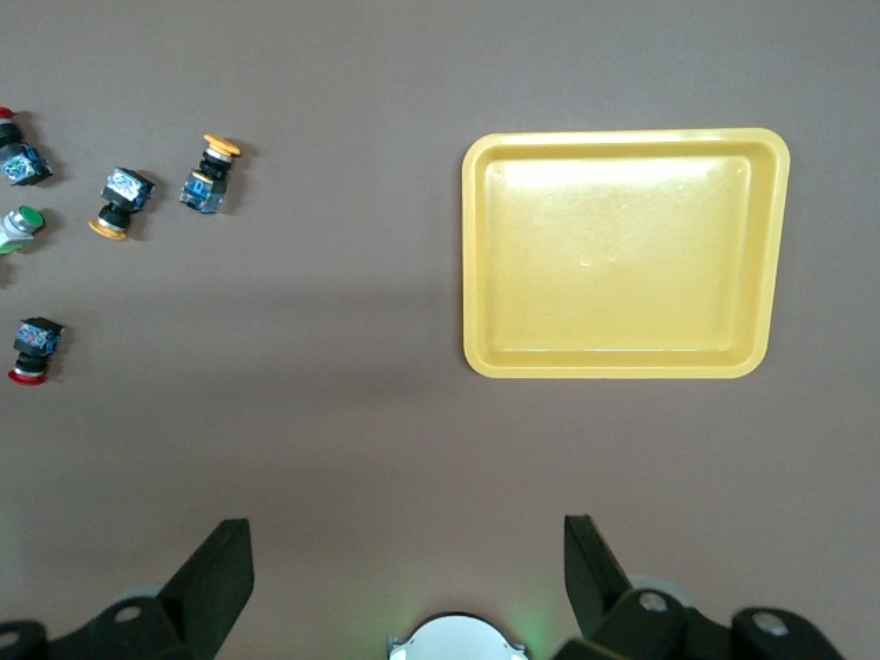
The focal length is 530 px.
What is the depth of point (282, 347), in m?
0.64
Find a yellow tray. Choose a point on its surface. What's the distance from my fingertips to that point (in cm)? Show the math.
Where the fingertips would meet: at (408, 526), depth ≈ 16.4 cm
Yellow tray: at (626, 252), depth ≈ 58.9 cm
Ahead = object depth - fingertip depth = 58.9 - 16.4 = 42.5 cm
Right of the fingertips ≈ 21.4 cm
Down from the fingertips ≈ -14.8 cm
Total distance = sqrt(ahead^2 + right^2 + down^2) = sqrt(42.5^2 + 21.4^2 + (-14.8)^2) = 49.8 cm
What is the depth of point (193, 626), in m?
0.12
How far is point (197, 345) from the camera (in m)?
0.65
